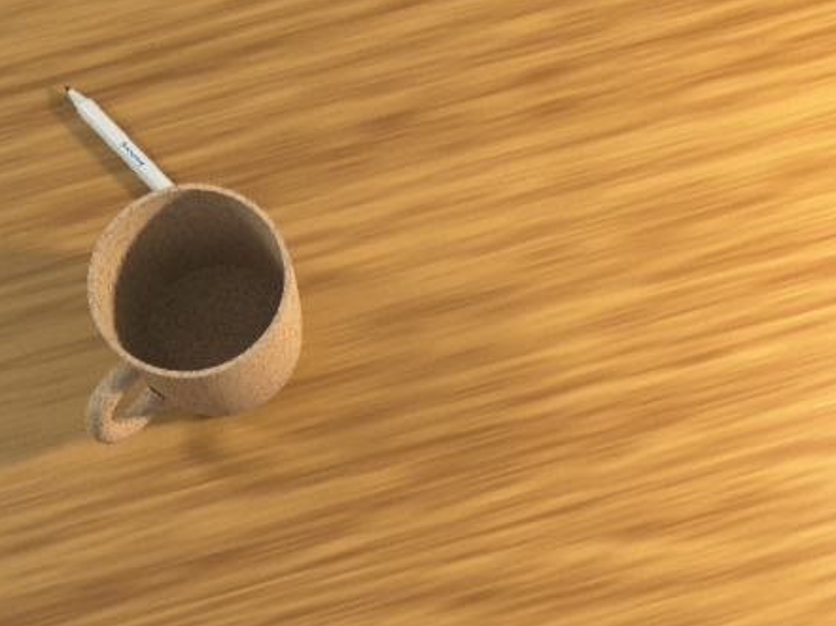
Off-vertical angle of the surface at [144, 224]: 1 degree
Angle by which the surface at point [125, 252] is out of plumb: 1 degree
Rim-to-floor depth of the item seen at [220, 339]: 0.08 metres
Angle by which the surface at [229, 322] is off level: 0 degrees
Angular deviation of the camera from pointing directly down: 16 degrees
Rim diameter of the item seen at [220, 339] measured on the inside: 0.07 metres
